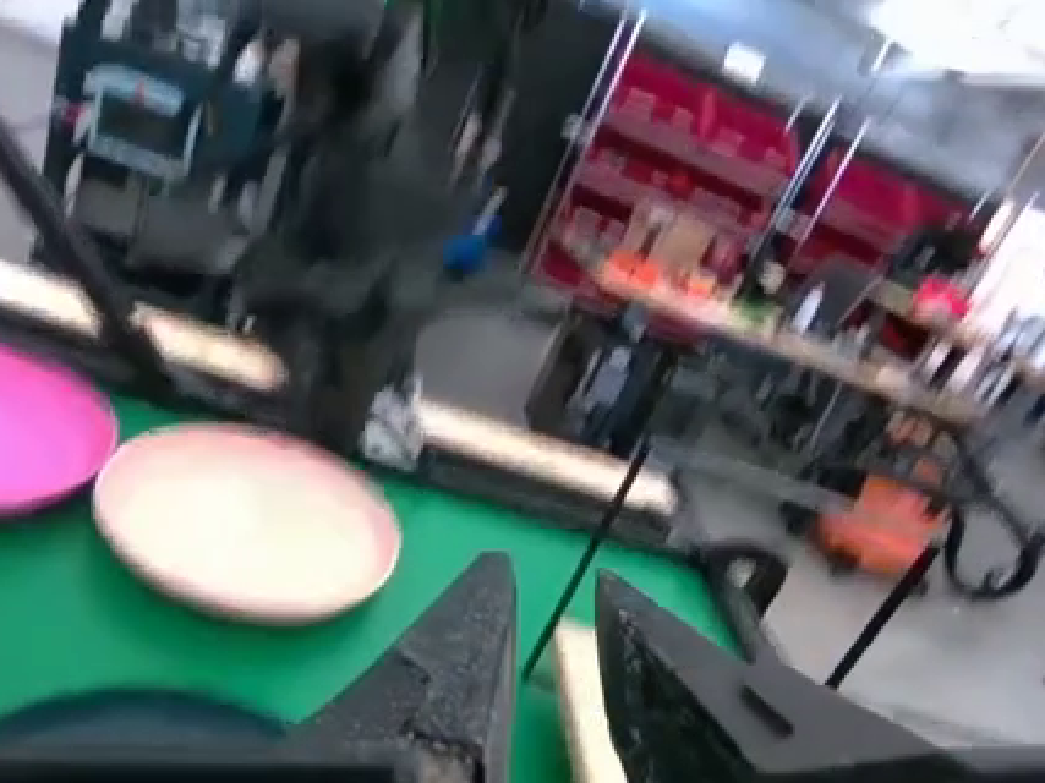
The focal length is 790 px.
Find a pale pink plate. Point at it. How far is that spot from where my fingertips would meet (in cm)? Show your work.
Where the fingertips would meet: at (543, 579), depth ~ 10.9 cm
Pale pink plate: at (243, 517), depth ~ 52.1 cm
Forward = object depth - fingertip depth = 52.1 - 10.9 = 41.2 cm
Right of the fingertips ~ -15.7 cm
Down from the fingertips ~ 2.9 cm
Distance = sqrt(forward**2 + right**2 + down**2) = sqrt(41.2**2 + (-15.7)**2 + 2.9**2) = 44.2 cm
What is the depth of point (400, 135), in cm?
32.8
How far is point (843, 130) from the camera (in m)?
3.917
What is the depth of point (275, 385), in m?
0.693
